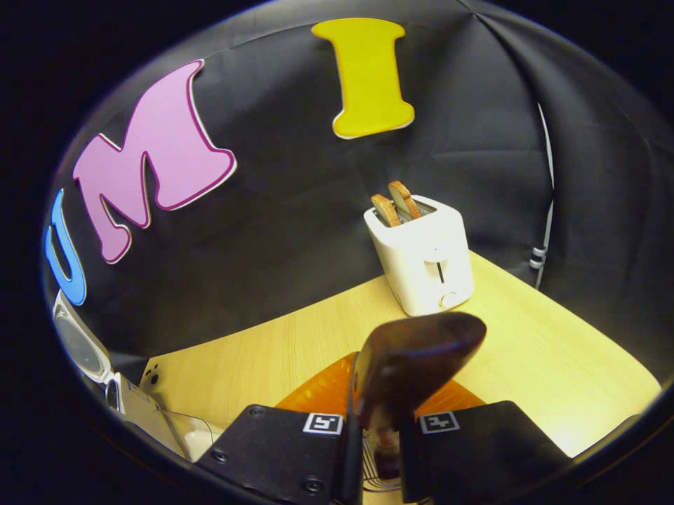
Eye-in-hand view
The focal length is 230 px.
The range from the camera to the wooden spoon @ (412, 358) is 0.048 meters.
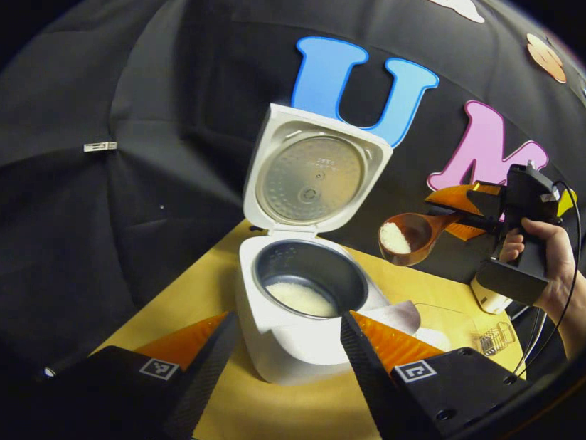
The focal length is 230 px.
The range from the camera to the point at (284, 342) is 0.194 meters.
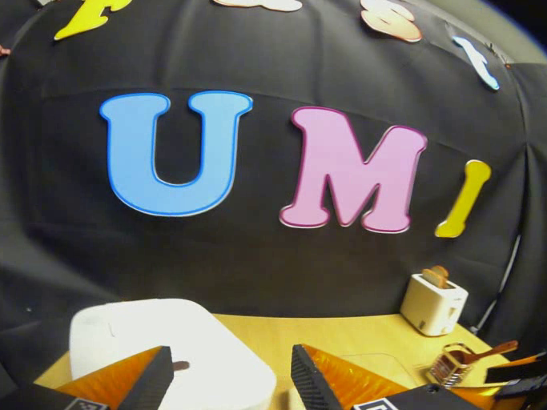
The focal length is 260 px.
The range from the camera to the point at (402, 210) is 0.601 meters.
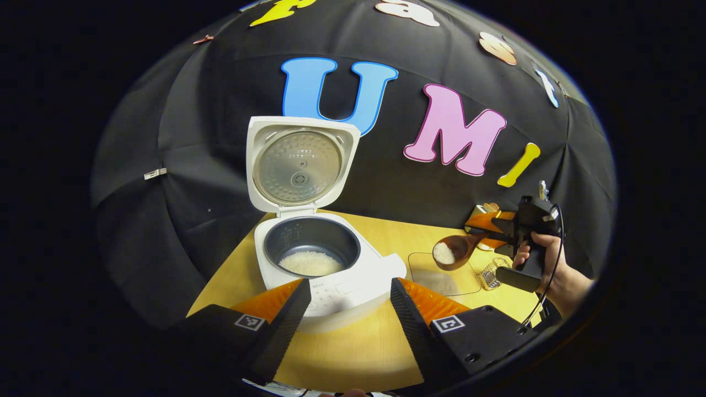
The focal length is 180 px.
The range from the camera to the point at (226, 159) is 0.518 meters.
